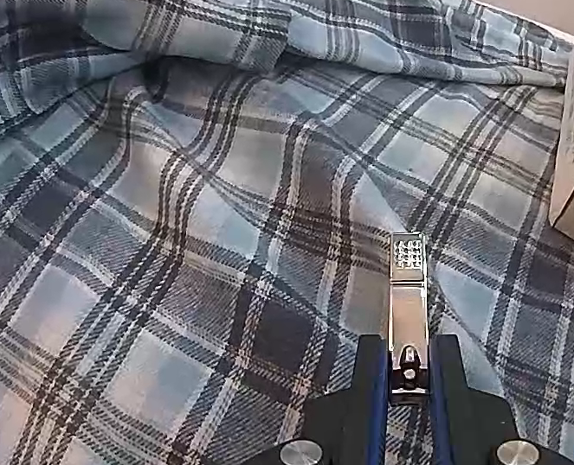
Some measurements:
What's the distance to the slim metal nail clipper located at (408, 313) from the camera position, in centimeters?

I'd estimate 13 centimeters.

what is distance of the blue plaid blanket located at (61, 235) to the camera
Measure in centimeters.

Its depth is about 18 centimeters.

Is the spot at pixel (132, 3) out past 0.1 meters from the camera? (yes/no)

Yes.

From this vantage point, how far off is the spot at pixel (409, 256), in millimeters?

About 143 millimeters from the camera.

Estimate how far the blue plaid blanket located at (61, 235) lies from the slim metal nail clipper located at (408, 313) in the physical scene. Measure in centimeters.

12 centimeters

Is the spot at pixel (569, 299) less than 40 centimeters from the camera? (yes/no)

Yes.

